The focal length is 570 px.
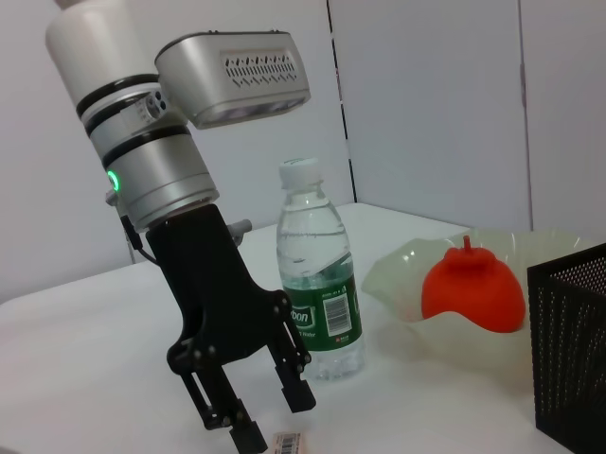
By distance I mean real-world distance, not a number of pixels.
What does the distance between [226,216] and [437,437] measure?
0.63 meters

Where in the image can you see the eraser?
(287, 441)

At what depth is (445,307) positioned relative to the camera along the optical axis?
485mm

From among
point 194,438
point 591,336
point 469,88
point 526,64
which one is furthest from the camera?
point 469,88

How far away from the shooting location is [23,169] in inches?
31.74

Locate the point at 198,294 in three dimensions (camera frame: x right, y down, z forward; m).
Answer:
(-0.060, 0.036, 0.313)

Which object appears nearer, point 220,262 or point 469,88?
point 220,262

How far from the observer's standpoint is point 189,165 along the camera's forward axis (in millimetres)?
319

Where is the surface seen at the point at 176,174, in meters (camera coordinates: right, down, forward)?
(-0.072, -0.029, 0.312)

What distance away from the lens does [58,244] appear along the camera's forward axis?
84.3 centimetres

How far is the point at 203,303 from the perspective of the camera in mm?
311

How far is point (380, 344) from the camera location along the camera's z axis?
0.51m

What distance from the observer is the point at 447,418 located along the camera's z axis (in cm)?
39.4

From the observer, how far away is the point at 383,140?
3.010ft

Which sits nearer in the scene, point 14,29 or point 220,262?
point 220,262

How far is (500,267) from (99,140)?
0.34 m

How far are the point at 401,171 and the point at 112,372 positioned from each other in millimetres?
534

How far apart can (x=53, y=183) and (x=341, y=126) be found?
47.2 cm
